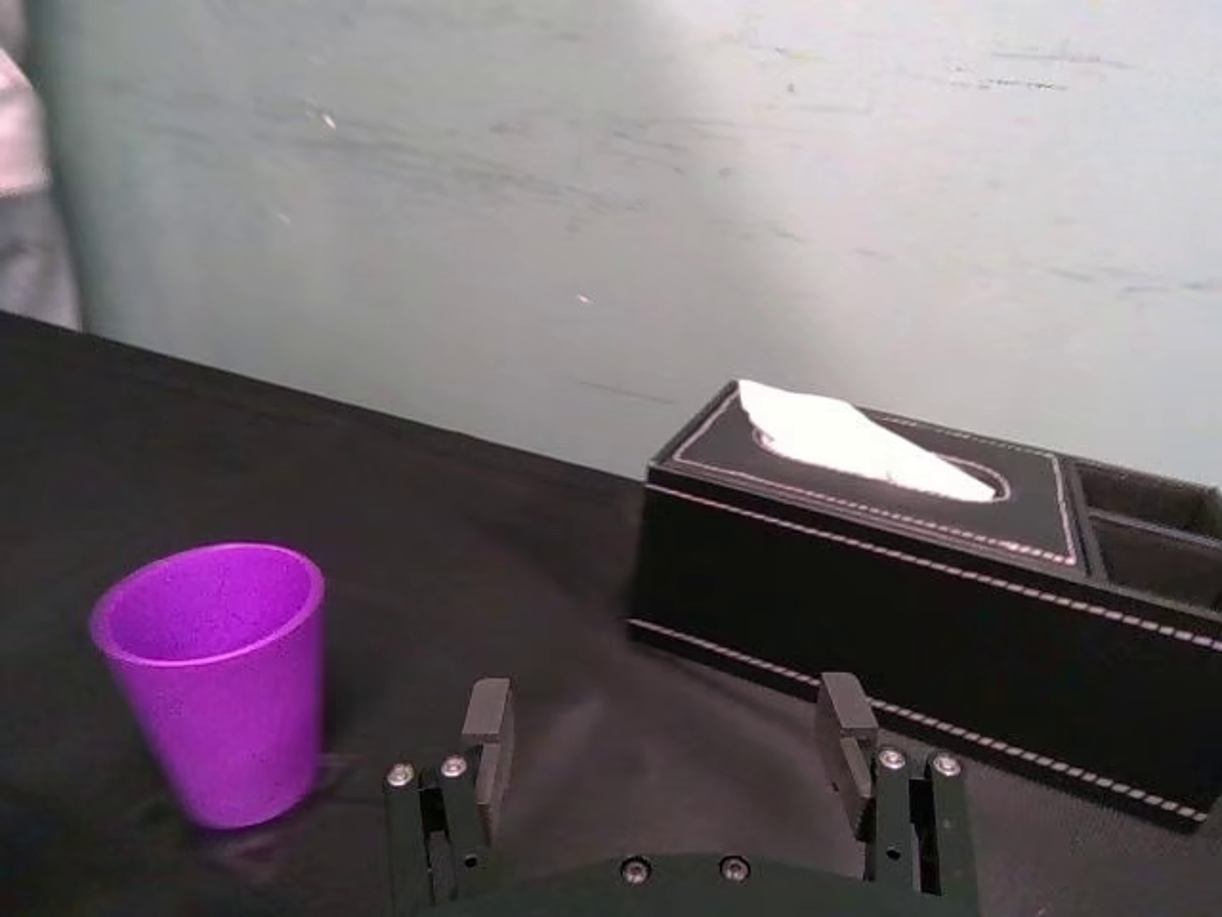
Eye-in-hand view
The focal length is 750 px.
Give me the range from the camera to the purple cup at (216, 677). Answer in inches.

8.5 inches.

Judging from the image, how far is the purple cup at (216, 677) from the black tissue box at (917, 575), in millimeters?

243 millimeters.

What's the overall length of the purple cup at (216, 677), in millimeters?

97 millimeters.

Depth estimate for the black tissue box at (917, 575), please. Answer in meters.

0.288 meters.

